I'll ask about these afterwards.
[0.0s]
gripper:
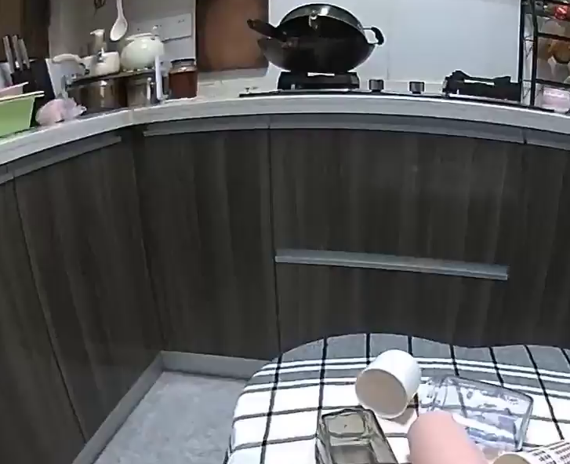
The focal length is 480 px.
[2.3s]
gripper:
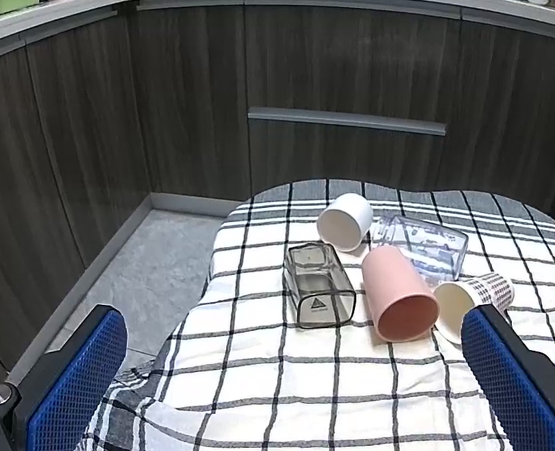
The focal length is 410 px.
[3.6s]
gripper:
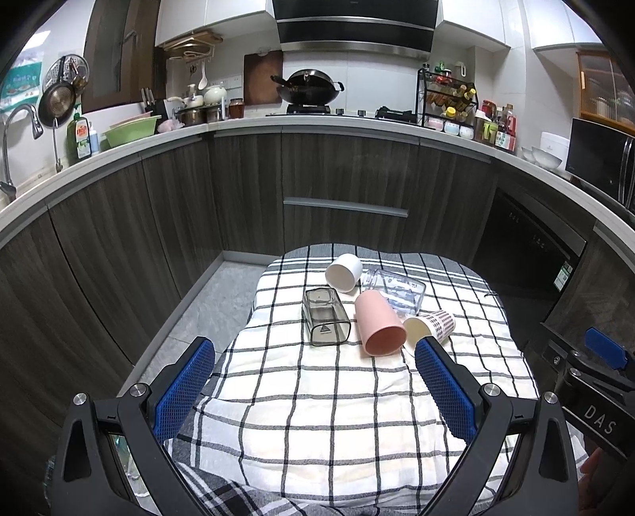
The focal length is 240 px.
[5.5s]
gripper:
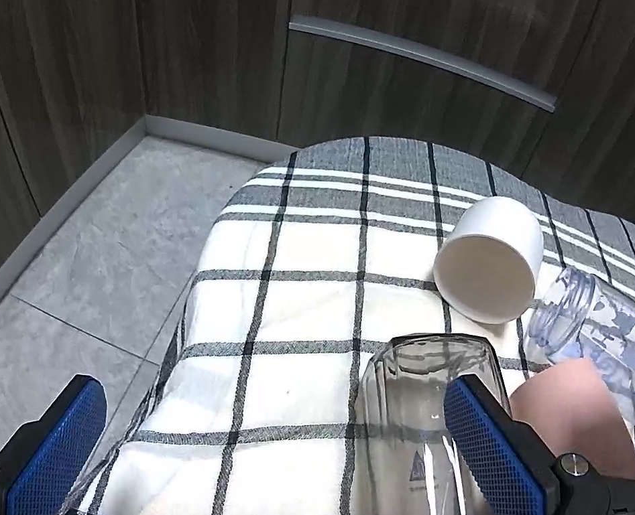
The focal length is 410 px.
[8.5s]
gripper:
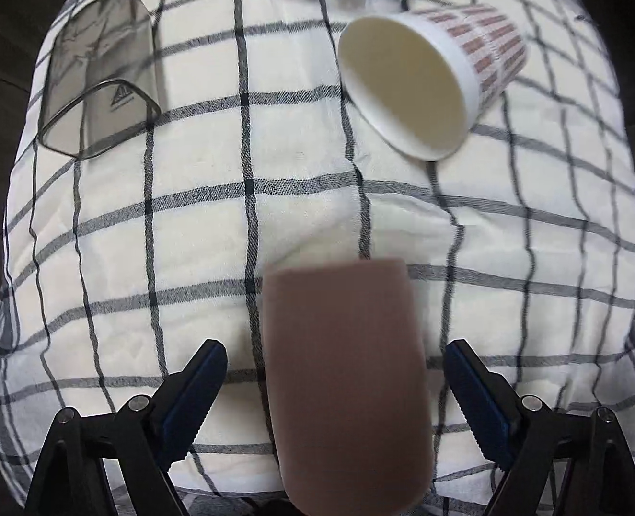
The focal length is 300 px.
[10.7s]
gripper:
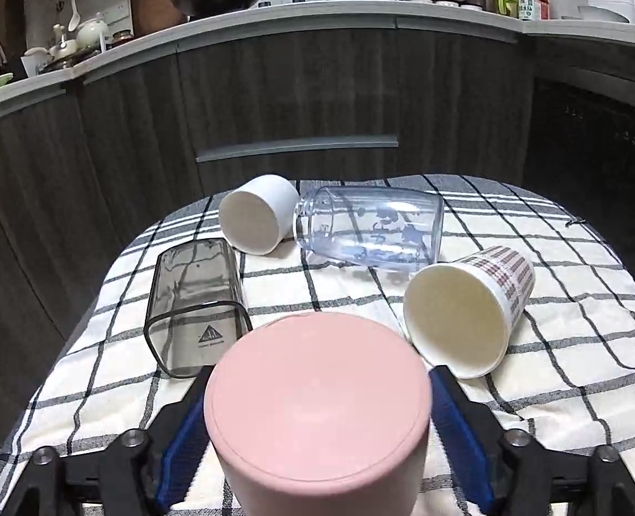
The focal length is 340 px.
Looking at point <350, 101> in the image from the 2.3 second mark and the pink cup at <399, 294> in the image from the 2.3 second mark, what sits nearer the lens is the pink cup at <399, 294> in the image from the 2.3 second mark.
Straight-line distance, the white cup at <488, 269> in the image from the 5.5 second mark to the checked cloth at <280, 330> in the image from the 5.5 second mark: 13.1 centimeters.
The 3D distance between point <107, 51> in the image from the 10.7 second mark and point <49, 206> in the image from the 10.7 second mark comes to 48.4 centimeters.
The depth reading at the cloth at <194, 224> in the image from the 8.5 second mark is 14.8 centimeters.
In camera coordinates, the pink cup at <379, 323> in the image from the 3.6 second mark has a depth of 36.5 centimeters.
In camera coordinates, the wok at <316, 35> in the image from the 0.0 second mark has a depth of 120.9 centimeters.
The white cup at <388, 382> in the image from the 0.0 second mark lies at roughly 52.5 centimeters from the camera.
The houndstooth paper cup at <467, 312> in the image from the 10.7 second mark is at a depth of 17.8 centimeters.
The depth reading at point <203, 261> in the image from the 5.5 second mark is 26.3 centimeters.
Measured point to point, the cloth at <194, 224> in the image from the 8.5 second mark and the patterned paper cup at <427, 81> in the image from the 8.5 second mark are 13.0 centimeters apart.
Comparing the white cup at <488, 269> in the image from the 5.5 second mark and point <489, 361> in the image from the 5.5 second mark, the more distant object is the white cup at <488, 269> in the image from the 5.5 second mark.
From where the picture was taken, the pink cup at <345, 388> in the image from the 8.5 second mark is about 10.3 centimeters away.
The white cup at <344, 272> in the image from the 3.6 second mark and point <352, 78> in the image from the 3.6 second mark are 137.7 centimeters apart.
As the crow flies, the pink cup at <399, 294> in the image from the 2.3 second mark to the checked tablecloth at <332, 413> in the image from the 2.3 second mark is 14.1 centimeters.
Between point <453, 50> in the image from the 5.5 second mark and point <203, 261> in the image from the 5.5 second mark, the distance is 72.5 centimeters.
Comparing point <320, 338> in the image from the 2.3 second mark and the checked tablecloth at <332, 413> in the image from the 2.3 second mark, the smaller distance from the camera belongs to the checked tablecloth at <332, 413> in the image from the 2.3 second mark.
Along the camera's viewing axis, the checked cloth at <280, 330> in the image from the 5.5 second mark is 23.8 centimeters out.
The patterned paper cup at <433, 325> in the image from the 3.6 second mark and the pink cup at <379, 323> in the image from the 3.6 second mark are 9.3 centimeters apart.
